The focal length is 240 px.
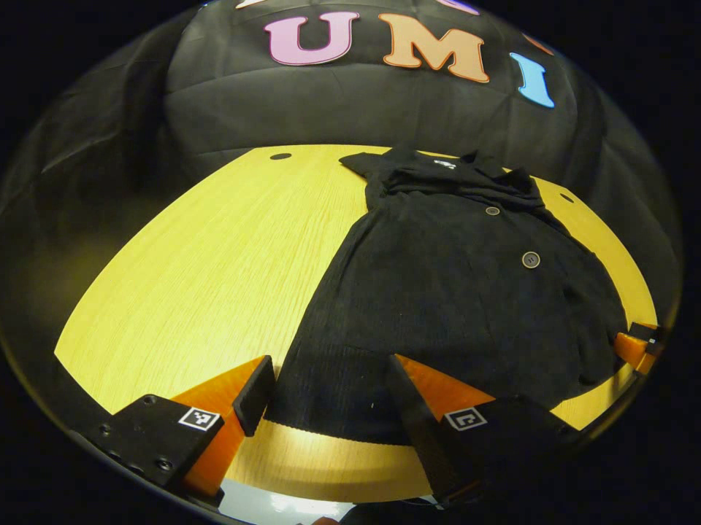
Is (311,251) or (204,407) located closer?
(204,407)

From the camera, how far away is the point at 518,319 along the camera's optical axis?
0.161 meters

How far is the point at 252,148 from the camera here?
2.072ft

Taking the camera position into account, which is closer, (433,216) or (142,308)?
(142,308)

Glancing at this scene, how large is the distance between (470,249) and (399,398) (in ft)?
0.612

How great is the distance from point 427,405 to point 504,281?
0.551 feet

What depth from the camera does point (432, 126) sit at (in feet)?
1.852

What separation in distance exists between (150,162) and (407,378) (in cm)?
93.8

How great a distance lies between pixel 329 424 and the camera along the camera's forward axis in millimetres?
107

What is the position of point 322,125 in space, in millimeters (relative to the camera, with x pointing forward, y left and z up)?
(585, 76, 473)

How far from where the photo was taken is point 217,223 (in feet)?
0.863

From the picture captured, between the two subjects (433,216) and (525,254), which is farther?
(433,216)

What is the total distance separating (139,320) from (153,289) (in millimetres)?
43

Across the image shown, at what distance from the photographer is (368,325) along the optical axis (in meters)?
0.164

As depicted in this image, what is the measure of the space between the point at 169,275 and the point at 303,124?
25.01 inches

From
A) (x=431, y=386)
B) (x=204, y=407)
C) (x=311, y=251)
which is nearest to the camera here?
(x=204, y=407)

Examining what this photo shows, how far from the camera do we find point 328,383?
128mm

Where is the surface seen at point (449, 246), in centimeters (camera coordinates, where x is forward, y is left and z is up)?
(23.1, -10.6, 2.0)

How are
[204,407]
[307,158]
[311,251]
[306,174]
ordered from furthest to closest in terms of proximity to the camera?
1. [307,158]
2. [306,174]
3. [311,251]
4. [204,407]

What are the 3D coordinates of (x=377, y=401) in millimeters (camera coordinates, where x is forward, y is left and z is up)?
(120, -19, -98)

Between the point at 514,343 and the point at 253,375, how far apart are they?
0.635 feet

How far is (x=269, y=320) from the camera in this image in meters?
0.166

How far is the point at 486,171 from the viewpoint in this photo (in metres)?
0.366
